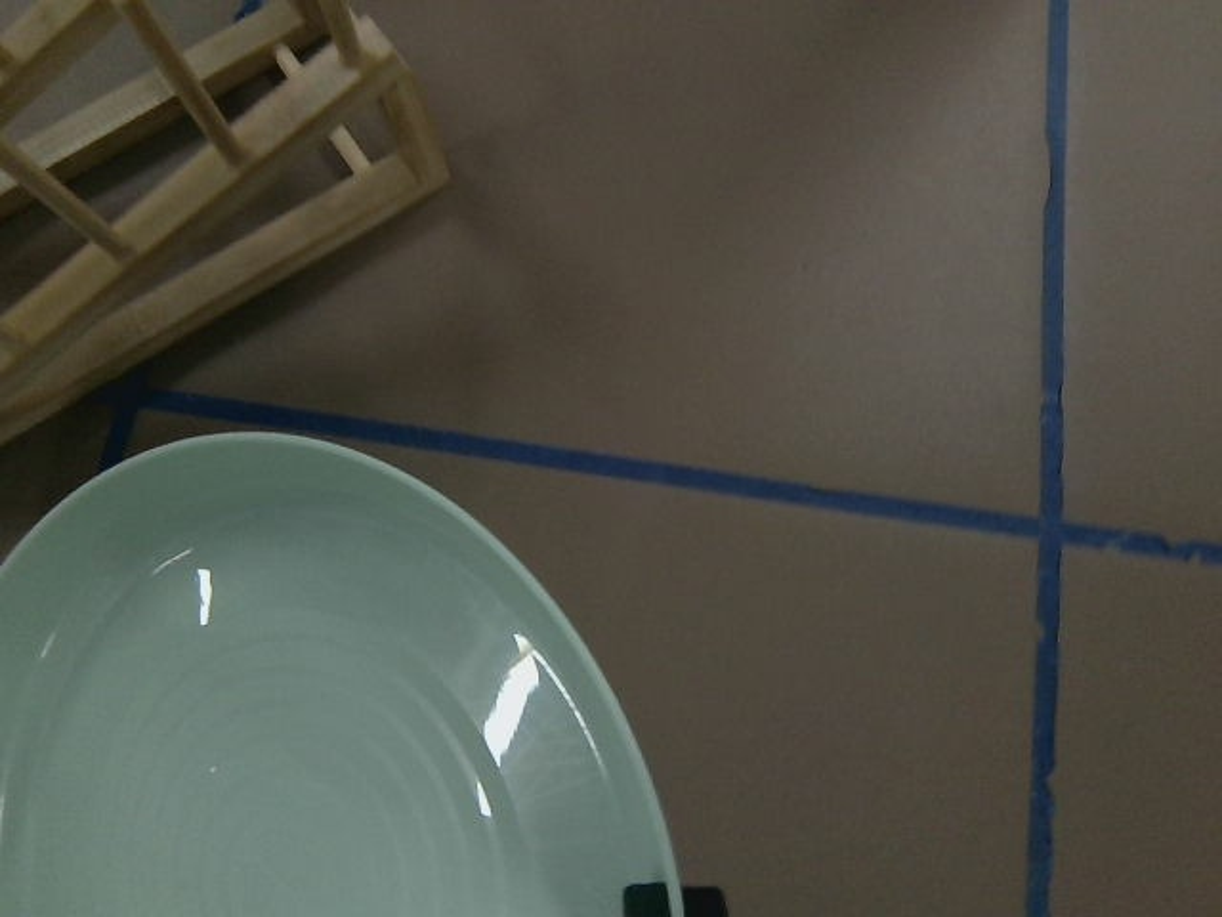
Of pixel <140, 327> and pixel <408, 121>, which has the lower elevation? Pixel <140, 327>.
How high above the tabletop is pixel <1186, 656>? About 0.0 inches.
